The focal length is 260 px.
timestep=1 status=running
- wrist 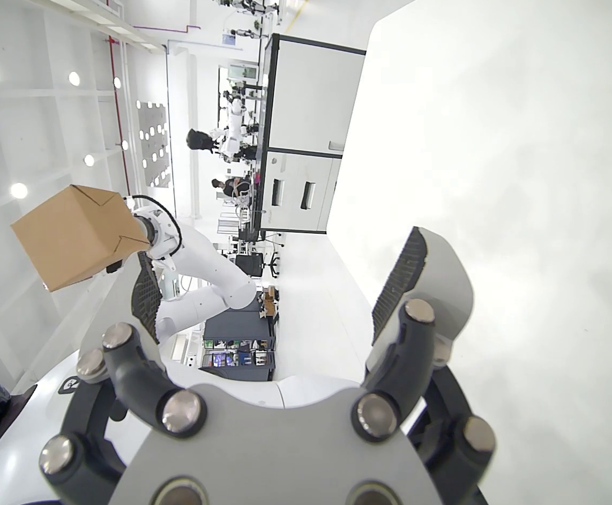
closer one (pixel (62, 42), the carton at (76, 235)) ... carton at (76, 235)
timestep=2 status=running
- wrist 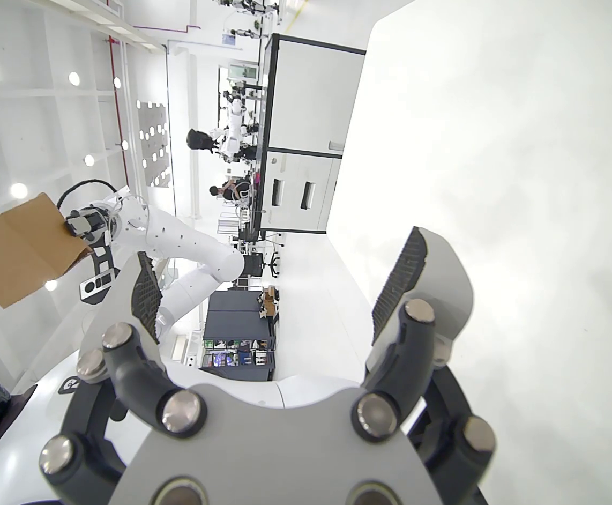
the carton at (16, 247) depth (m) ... 0.21
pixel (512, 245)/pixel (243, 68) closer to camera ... pixel (512, 245)
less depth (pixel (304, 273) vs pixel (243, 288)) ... pixel (304, 273)
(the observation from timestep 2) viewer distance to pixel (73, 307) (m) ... 5.26
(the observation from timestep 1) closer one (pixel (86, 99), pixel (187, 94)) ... pixel (86, 99)
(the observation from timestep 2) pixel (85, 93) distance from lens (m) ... 4.61
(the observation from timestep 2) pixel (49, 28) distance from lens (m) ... 3.59
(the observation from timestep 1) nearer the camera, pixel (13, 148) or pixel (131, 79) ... pixel (13, 148)
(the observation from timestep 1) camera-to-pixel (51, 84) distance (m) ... 3.92
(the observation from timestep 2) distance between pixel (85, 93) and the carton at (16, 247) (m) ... 7.05
